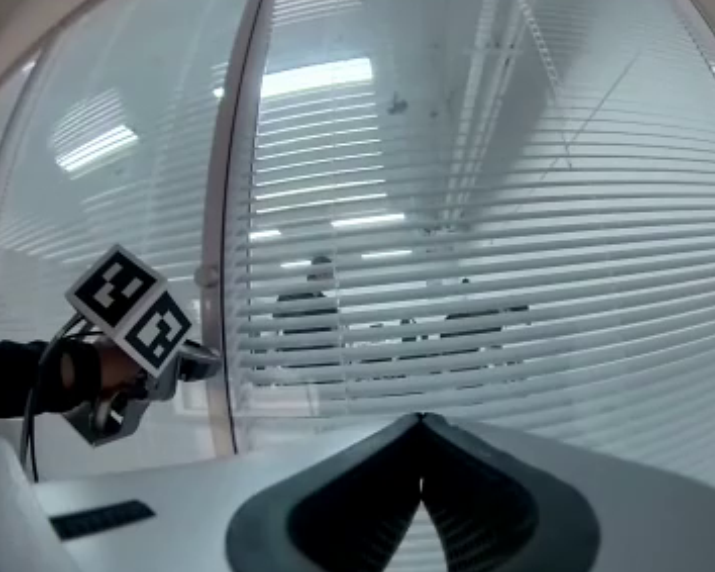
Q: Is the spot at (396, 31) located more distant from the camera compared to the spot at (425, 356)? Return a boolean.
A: True
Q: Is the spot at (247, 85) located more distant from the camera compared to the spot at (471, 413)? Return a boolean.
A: True
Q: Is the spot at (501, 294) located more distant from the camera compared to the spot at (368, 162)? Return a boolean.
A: False
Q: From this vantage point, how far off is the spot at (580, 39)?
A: 35.4 centimeters.
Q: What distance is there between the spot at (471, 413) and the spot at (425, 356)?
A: 9.1 centimeters.
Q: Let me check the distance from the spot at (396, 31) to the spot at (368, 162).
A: 27.6 centimeters.
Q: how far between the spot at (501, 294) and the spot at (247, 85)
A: 54.5 centimeters.
